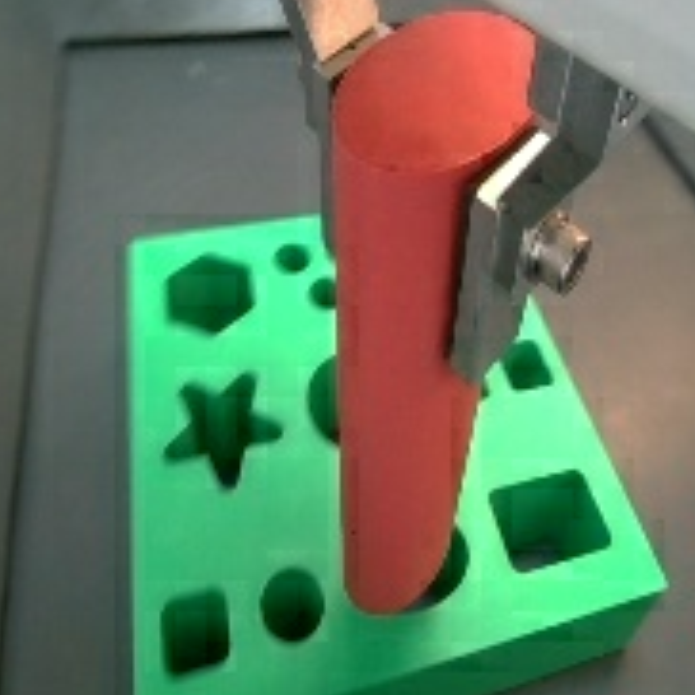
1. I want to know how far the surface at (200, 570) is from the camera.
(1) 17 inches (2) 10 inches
2
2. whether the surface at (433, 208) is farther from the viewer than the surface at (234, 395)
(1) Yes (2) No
2
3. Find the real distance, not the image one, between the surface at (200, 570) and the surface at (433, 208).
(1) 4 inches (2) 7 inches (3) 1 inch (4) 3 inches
2
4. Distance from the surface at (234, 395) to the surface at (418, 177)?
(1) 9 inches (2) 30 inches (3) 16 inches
1
